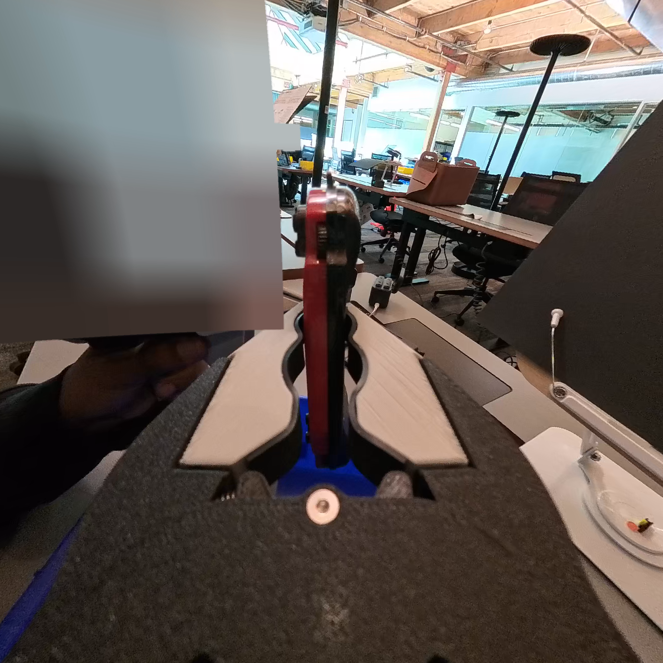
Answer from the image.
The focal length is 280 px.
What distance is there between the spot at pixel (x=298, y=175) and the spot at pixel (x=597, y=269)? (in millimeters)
approx. 5357 mm
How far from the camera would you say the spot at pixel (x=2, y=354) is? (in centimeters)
approx. 139.0 cm
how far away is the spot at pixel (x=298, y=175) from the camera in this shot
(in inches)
approx. 191.5 in
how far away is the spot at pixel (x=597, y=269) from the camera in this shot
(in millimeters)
approx. 291 mm
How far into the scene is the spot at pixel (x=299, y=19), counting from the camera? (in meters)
approx. 4.816 m
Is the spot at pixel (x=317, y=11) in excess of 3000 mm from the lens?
yes
